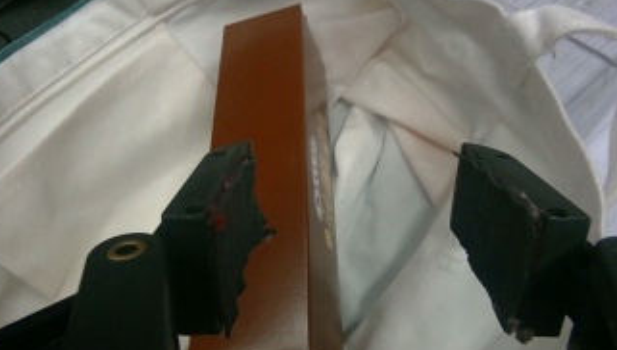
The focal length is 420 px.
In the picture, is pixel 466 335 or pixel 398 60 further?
pixel 398 60

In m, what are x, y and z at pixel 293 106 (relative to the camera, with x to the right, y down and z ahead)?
(-0.007, -0.032, 0.198)

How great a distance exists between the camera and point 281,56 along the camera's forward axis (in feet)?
0.710

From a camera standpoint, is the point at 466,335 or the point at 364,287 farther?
the point at 364,287

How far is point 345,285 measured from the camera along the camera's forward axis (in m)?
0.227

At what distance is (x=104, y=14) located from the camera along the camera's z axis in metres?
0.239

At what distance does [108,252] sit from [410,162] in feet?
0.657

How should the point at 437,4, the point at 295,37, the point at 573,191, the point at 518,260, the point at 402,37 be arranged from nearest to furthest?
1. the point at 518,260
2. the point at 573,191
3. the point at 437,4
4. the point at 295,37
5. the point at 402,37

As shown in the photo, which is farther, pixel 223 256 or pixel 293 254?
pixel 293 254

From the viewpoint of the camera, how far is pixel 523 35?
0.159 m

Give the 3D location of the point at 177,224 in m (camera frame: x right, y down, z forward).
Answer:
(-0.023, 0.008, 0.073)

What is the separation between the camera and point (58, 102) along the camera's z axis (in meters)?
0.229

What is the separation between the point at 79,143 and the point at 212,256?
0.190 metres

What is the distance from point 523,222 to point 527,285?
1.1cm

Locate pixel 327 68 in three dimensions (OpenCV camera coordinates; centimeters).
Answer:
(1.3, -7.1, 27.4)

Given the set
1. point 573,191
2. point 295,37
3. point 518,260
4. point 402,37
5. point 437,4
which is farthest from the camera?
point 402,37

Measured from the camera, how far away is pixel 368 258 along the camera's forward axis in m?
0.232

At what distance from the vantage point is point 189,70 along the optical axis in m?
0.263

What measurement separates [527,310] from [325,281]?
0.365 feet

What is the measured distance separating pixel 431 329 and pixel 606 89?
0.209m

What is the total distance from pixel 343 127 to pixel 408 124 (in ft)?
0.136

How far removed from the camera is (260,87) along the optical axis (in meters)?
0.210

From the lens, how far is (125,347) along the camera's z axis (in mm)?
52
